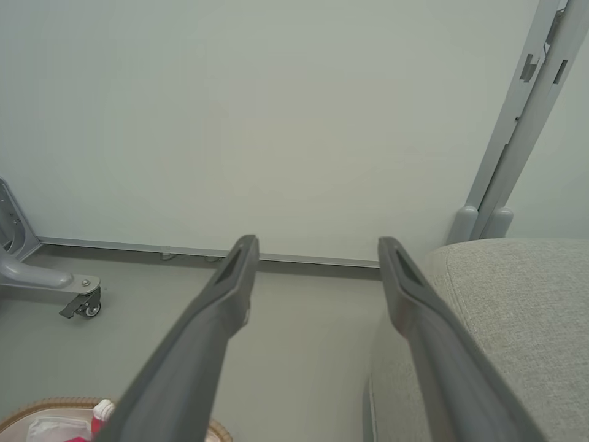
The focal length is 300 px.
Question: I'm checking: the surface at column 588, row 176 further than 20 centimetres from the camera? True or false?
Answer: True.

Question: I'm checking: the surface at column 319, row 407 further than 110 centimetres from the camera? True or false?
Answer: False.

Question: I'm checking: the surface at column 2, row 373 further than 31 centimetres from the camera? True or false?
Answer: True.

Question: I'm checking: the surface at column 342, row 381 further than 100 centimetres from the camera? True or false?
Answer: False.

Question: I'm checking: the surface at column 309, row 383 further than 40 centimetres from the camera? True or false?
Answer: True.

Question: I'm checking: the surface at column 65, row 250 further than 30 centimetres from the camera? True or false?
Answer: True.

